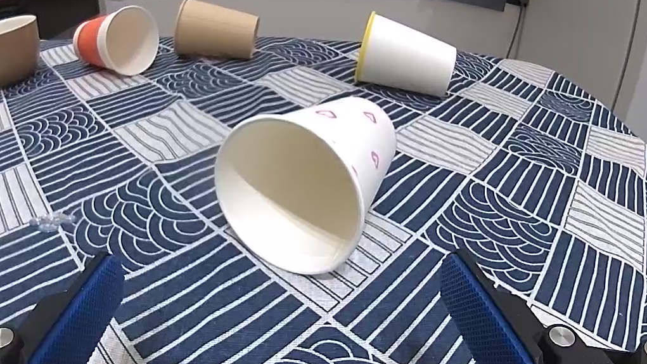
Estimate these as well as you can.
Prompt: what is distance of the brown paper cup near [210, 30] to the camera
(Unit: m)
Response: 0.410 meters or so.

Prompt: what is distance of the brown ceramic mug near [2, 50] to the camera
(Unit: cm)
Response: 34.6 centimeters, roughly.

